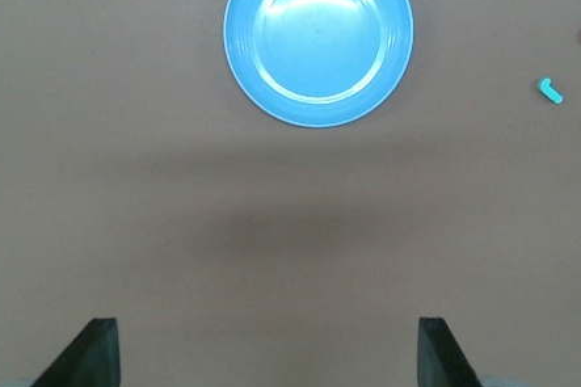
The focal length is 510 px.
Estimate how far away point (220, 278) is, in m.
0.599
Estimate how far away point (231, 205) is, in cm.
58.2
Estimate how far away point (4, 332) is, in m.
0.606
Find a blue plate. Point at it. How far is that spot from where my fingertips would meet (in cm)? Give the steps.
Where the fingertips would meet: at (269, 329), depth ≈ 16.4 cm
Blue plate: at (319, 22), depth ≈ 54.3 cm
Forward = object depth − fingertip depth = 54.3 − 16.4 = 37.9 cm
Right of the fingertips ≈ 2.9 cm
Down from the fingertips ≈ -18.4 cm
Distance = √(forward² + right² + down²) = √(37.9² + 2.9² + (-18.4)²) = 42.2 cm
